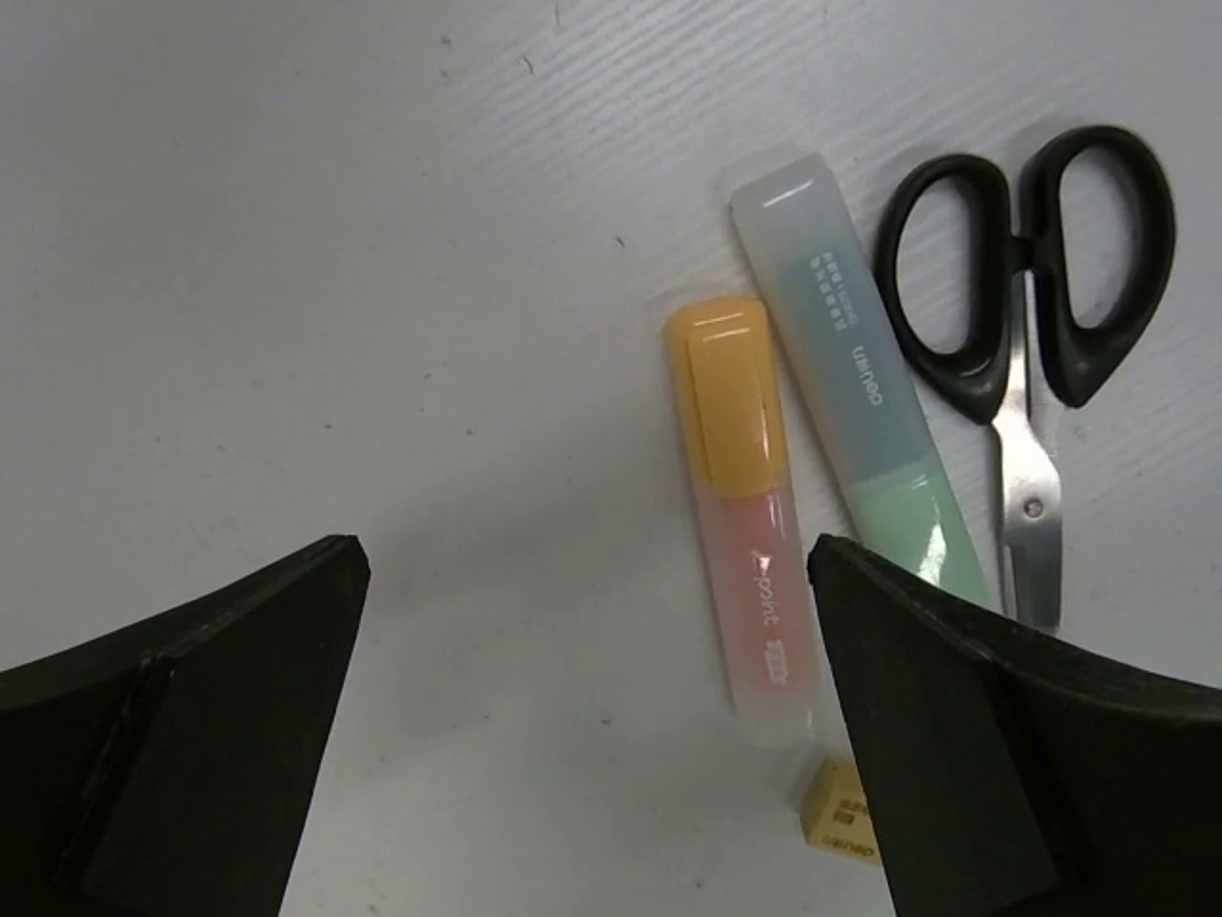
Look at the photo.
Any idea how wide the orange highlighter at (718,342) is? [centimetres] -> Around 2.3 cm, I'd say.
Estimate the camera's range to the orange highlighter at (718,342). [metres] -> About 0.171 m from the camera.
